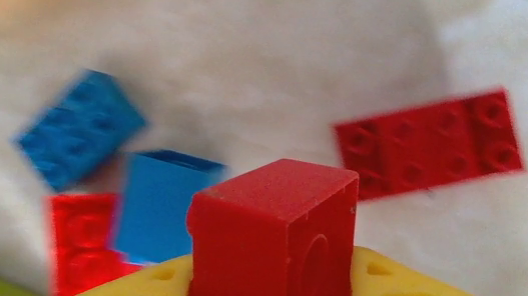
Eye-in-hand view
teleop here, will the square blue brick at x=92, y=119 fit between the pads at 50 mm open? Yes
Judging from the image, how far is the small red lego at x=81, y=217 from the square blue brick at x=92, y=119? I need it in millimetres. Just the number. 41
What is the true length of the square blue brick at x=92, y=119, not its size in pixels? I need it in millimetres. Just the number. 48
